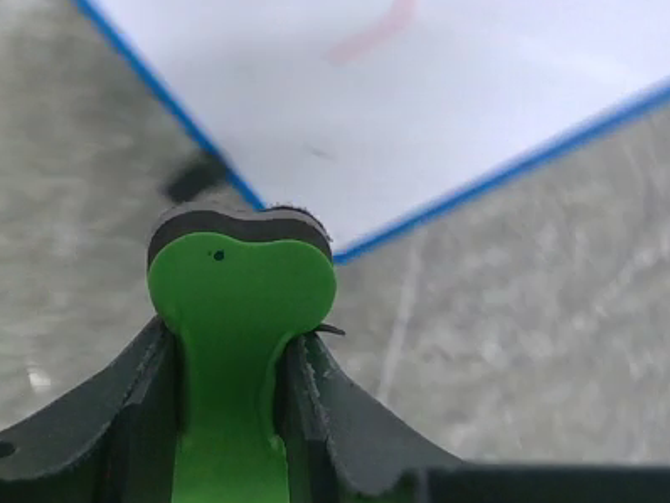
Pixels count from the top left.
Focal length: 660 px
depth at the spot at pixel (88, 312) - 29 cm
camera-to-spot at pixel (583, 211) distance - 43 cm
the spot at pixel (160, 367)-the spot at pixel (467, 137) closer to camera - the spot at pixel (160, 367)
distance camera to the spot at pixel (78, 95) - 27 cm
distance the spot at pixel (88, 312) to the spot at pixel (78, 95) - 10 cm
